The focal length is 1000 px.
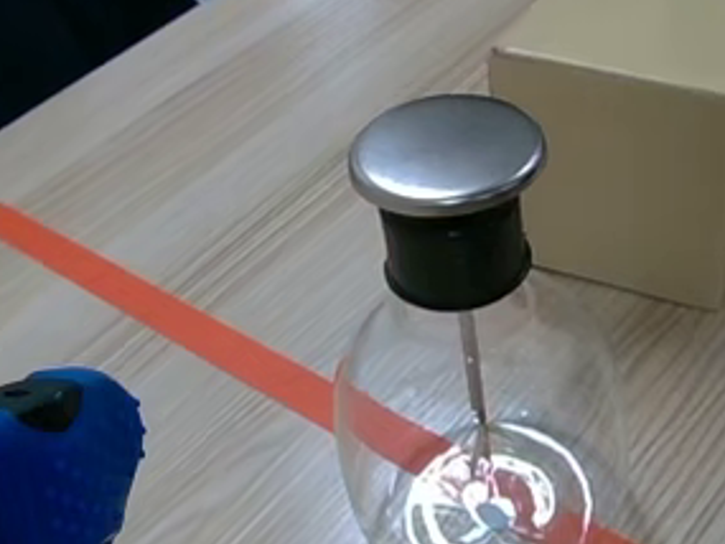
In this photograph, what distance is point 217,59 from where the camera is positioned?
627 mm

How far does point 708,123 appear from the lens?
1.124 ft

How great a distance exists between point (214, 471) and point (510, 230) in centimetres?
18.5

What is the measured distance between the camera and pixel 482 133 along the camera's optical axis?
25.2 cm

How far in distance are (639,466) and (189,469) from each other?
0.564ft

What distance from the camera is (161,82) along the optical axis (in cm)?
61.8

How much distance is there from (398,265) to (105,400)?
163 mm

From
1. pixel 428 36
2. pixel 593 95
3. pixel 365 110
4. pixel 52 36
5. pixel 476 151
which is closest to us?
pixel 476 151

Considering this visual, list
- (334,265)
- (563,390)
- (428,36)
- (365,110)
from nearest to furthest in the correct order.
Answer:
(563,390)
(334,265)
(365,110)
(428,36)

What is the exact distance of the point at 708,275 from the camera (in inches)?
15.26

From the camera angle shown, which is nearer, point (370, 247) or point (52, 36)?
point (370, 247)

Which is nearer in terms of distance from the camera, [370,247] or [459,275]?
[459,275]

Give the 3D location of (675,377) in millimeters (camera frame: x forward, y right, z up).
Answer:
(378, 121, -41)

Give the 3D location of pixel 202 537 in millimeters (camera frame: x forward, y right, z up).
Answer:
(366, -58, -98)

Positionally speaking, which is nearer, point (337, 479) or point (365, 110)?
point (337, 479)

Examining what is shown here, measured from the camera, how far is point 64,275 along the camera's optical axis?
49.8 centimetres

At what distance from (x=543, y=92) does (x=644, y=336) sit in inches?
4.15

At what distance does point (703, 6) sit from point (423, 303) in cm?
18.7

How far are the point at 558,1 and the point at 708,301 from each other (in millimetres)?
132

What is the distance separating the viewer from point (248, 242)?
489 millimetres

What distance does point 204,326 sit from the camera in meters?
0.451

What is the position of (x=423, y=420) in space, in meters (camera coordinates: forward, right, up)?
(0.283, 0.018, -0.042)

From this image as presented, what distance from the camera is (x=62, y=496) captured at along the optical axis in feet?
0.323
